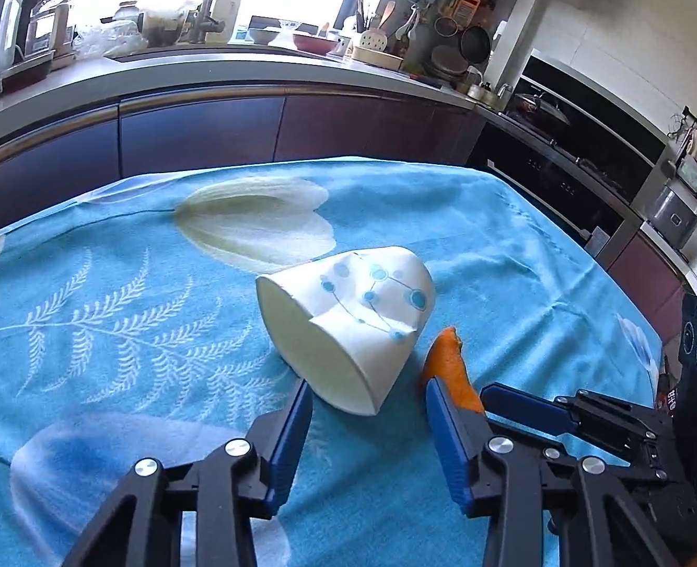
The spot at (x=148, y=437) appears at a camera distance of 11.5 centimeters.
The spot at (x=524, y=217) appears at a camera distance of 42.4 centimeters.
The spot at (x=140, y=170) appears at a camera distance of 43.4 centimeters.
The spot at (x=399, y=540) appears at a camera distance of 11.1 centimeters.
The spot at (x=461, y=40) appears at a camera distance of 136.1 centimeters.
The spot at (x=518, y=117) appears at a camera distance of 122.3 centimeters.
